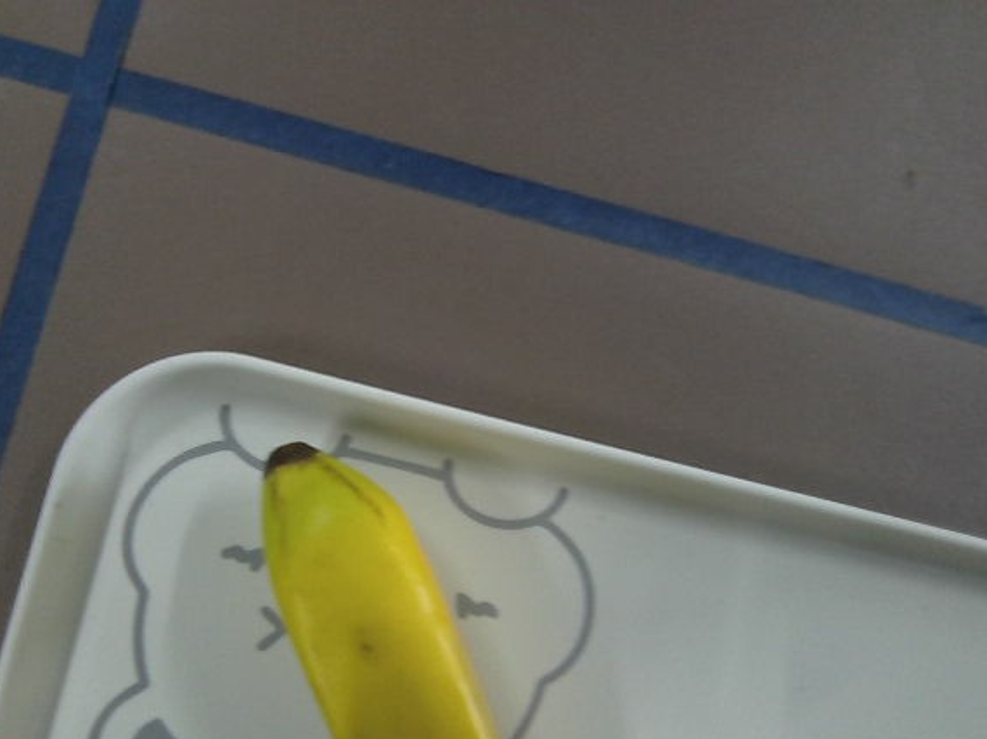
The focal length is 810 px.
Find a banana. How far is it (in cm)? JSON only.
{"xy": [373, 632], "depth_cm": 18.0}
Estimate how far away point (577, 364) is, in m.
0.222
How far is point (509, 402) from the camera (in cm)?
21.9
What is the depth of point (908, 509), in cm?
23.3
